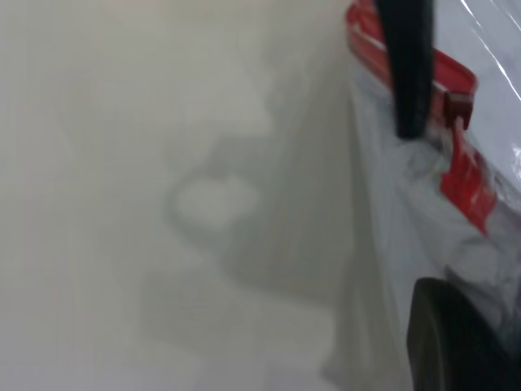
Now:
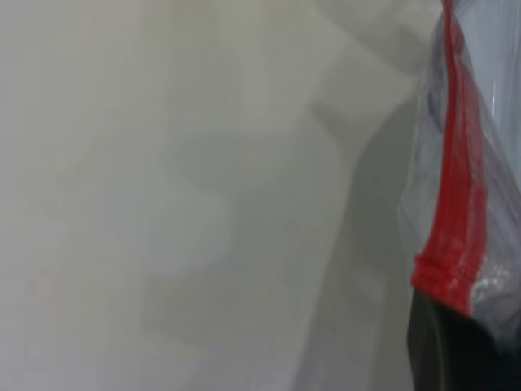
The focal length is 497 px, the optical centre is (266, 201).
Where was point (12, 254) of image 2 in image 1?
out of view
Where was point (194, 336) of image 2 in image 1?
out of view
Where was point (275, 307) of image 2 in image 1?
out of view
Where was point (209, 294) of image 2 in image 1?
out of view
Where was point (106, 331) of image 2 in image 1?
out of view
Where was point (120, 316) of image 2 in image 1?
out of view
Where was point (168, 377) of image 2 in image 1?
out of view
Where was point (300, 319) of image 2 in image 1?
out of view
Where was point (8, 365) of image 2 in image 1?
out of view
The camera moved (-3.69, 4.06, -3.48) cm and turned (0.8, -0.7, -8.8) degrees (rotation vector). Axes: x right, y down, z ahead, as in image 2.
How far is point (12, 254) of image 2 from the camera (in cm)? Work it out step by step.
Same point in image 1: out of view, so can't triangulate
Estimated depth: about 25.9 cm
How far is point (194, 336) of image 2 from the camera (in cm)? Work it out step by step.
Same point in image 1: out of view, so can't triangulate
Estimated depth: about 23.9 cm
